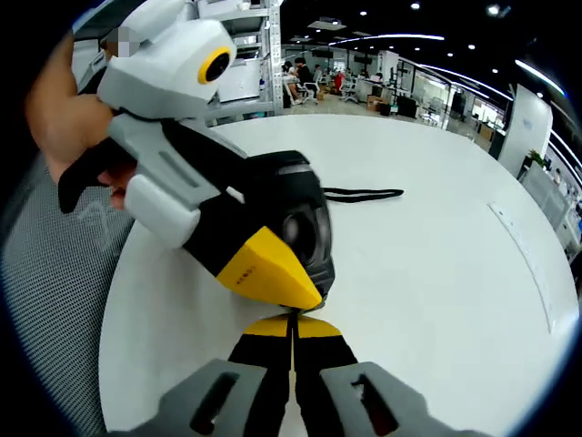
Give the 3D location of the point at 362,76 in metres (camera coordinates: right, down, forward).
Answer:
(1.759, -3.849, 3.630)

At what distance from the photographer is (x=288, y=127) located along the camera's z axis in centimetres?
38.3

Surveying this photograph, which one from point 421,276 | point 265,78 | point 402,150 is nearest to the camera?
point 421,276

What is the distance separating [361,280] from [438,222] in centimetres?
13.8

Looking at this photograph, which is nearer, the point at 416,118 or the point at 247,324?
the point at 247,324

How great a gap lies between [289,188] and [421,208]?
0.644 ft

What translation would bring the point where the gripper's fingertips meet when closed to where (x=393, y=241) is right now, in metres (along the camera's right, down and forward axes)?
(0.091, -0.047, 0.042)

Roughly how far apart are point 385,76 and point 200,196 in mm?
5574

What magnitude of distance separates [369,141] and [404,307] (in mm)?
327

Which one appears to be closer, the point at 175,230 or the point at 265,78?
the point at 175,230

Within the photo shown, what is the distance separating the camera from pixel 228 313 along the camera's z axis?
12.2 centimetres

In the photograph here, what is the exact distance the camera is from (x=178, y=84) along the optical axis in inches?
2.38

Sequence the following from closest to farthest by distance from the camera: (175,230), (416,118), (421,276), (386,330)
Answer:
(175,230) < (386,330) < (421,276) < (416,118)

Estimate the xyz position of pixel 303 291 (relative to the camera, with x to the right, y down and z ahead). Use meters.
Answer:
(0.004, 0.030, 0.084)

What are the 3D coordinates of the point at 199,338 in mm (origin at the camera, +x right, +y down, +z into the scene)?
(-66, 79, 107)

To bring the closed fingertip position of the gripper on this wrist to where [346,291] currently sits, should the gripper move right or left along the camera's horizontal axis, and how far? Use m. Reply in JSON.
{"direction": "right", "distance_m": 0.035}

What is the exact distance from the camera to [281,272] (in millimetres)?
77

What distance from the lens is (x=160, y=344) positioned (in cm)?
9.7

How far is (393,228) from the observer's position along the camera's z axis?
179mm

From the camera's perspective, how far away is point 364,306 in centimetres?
12.6

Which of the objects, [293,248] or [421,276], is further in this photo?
[421,276]

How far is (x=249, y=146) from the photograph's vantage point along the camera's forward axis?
316 millimetres

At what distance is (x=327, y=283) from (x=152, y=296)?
14.5 cm

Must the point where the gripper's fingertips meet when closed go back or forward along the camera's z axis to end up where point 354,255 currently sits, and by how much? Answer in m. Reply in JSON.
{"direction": "forward", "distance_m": 0.032}

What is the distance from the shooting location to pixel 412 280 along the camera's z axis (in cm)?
13.7

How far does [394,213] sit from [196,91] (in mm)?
212

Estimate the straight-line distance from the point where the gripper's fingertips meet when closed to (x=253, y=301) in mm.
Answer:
35
